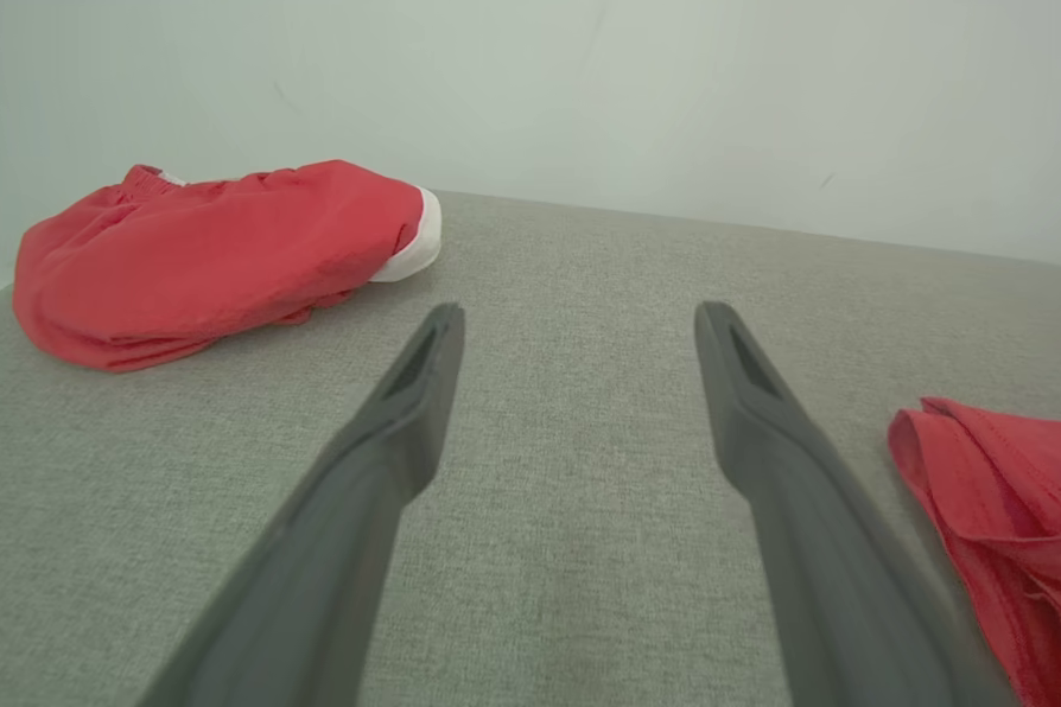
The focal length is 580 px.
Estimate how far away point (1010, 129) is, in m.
0.591
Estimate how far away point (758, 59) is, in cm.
56.8
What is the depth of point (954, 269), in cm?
43.4
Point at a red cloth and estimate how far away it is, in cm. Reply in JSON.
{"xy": [173, 263], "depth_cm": 25.9}
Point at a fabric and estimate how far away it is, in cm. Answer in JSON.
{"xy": [46, 495], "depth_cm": 20.2}
